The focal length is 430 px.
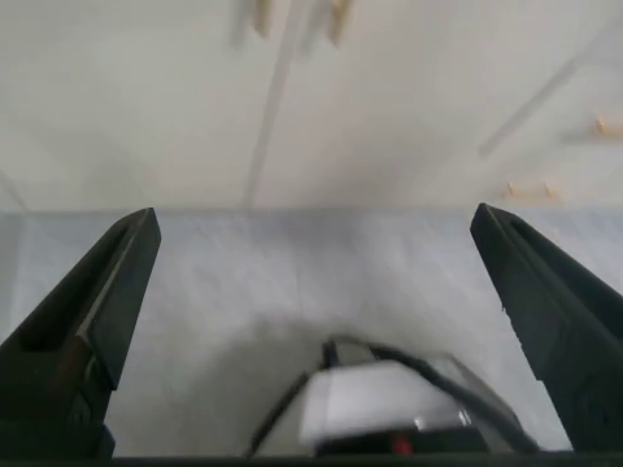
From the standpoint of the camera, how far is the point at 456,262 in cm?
107.6

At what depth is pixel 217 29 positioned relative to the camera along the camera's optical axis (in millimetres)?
459

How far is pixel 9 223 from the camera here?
2.314 feet

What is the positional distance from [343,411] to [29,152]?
1.909 ft

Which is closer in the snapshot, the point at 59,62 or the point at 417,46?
the point at 59,62

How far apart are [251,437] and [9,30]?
0.725 m

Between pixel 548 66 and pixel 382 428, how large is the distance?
56.3cm

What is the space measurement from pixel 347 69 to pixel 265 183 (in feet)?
0.938

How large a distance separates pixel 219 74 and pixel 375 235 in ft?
2.052

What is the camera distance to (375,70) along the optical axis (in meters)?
0.559

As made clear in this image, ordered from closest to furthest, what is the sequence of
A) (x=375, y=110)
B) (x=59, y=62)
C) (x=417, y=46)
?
1. (x=59, y=62)
2. (x=417, y=46)
3. (x=375, y=110)

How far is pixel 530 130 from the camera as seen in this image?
2.456ft

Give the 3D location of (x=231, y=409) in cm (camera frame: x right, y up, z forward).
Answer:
(-15.3, -33.6, 79.5)

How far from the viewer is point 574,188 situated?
3.327ft

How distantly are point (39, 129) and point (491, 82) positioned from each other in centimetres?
62.8

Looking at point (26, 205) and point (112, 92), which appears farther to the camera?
point (26, 205)

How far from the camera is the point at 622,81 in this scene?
2.191 ft

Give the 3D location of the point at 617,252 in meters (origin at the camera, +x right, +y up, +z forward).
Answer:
(0.858, -0.053, 1.230)

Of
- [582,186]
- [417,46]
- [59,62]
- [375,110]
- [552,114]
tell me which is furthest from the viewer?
[582,186]

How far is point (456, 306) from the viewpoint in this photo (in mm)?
1024

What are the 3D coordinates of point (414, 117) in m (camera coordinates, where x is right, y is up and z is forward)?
(0.158, 0.179, 0.664)

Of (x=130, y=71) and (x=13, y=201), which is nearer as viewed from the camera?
(x=130, y=71)

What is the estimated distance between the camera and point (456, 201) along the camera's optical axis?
981 mm
